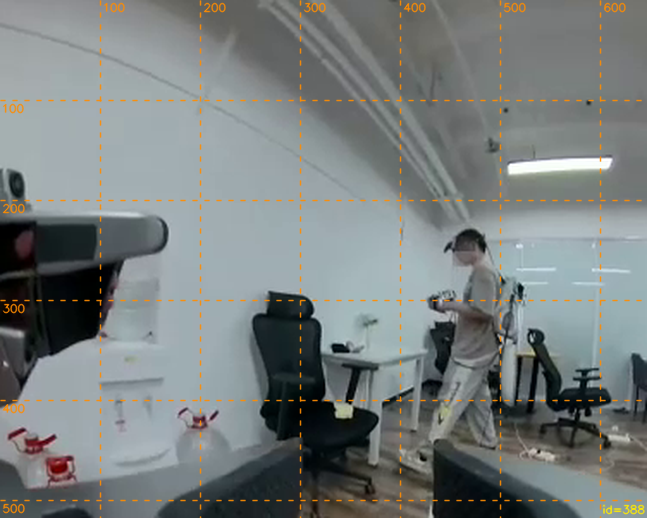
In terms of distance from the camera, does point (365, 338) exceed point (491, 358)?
yes
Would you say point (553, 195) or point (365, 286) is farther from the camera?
It's point (553, 195).
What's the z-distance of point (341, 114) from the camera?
Its depth is about 2.33 meters.
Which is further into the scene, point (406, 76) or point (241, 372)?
Point (406, 76) is deeper.
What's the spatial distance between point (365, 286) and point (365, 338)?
Roughly 0.49 meters.
